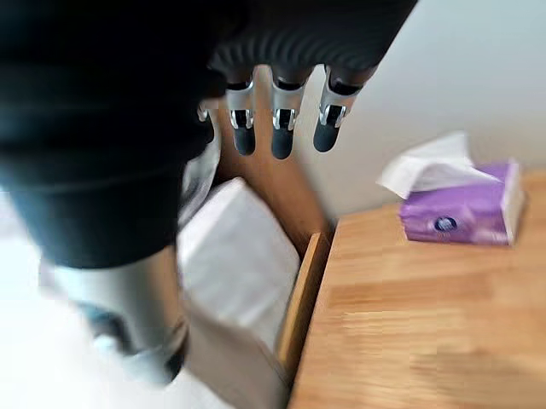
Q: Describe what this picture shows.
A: A black and silver robotic hand is seen up close above a light wooden table with a purple pack of tissues on it, next to what looks like a bed with white bedding.
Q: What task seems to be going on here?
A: A robot hand seems to be positioned near a table, perhaps about to reach for something, though it isn't holding anything that can be seen.
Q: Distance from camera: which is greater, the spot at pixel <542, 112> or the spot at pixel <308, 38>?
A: spot at pixel <542, 112>
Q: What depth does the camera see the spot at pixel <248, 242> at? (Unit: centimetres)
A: 48.8
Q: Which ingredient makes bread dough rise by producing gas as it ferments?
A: Yeast
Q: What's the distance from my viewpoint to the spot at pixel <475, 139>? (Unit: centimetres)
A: 45.4
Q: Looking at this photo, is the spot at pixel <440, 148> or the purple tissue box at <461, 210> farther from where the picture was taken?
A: spot at pixel <440, 148>
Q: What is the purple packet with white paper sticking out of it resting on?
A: A wooden tabletop
